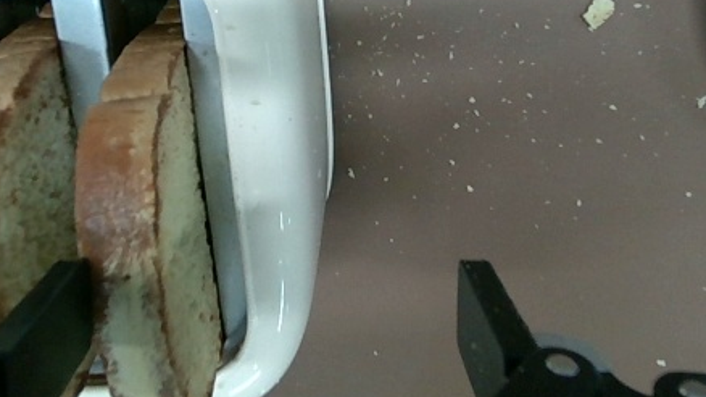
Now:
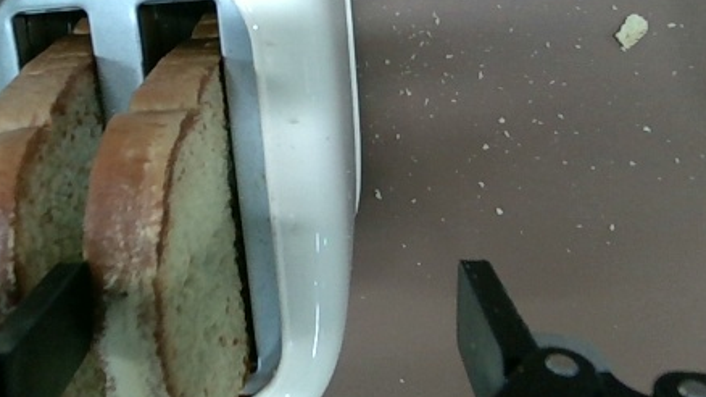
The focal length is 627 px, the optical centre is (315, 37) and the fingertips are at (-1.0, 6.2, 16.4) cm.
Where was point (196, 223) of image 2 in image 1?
[174, 205]
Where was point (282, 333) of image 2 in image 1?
[248, 309]
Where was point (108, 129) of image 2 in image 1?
[86, 118]
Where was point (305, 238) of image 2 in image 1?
[268, 216]
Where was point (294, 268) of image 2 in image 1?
[258, 246]
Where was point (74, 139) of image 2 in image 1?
[39, 122]
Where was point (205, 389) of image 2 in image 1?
[194, 363]
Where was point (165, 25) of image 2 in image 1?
[131, 8]
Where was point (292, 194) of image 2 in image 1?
[255, 174]
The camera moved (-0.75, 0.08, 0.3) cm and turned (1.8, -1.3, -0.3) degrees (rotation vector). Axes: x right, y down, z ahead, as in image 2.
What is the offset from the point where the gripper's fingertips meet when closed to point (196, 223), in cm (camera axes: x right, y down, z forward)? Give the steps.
In image 1: (174, 205)
Lens distortion: small
Without the rotation = (174, 205) rotated by (-1.8, 1.3, 0.3) degrees = (187, 225)
Shift in x = 187 − 196 = -9 px, too small to triangulate
Estimated depth ≈ 16.5 cm
Right of the camera = (x − centre x) × depth ÷ focal length = (196 − 315) × 16.5 ÷ 627 = -3.1 cm
Down from the camera = (y − centre y) × depth ÷ focal length = (223 − 37) × 16.5 ÷ 627 = 4.9 cm
From the fingertips = (right, down, depth) − fingertips = (-3.1, 4.9, 16.5) − (-1.0, 6.2, 16.4) = (-2.1, -1.3, 0.1) cm
Between the fingers? maybe
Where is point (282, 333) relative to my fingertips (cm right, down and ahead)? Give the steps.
In image 1: (248, 309)
Lens distortion: small
Without the rotation = (248, 309) rotated by (-1.8, 1.3, 0.3) degrees = (260, 332)
Shift in x = 260 − 282 = -22 px
Pixels from centre = 260 − 315 = -55 px
Depth = (focal length × move right − pixels from centre × move ahead) ÷ shift = (627 × (-0.75) − (-55) × 0.3) ÷ (-22) = (-470.25 − (-16.5)) ÷ (-22) = -453.75 ÷ (-22) = 20.6 cm
Right of the camera = (x − centre x) × depth ÷ focal length = (282 − 315) × 20.6 ÷ 627 = -1.1 cm
Down from the camera = (y − centre y) × depth ÷ focal length = (333 − 37) × 20.6 ÷ 627 = 9.7 cm
From the fingertips = (right, down, depth) − fingertips = (-1.1, 9.7, 20.6) − (-1.0, 6.2, 16.4) = (-0.1, 3.5, 4.2) cm
Between the fingers? no
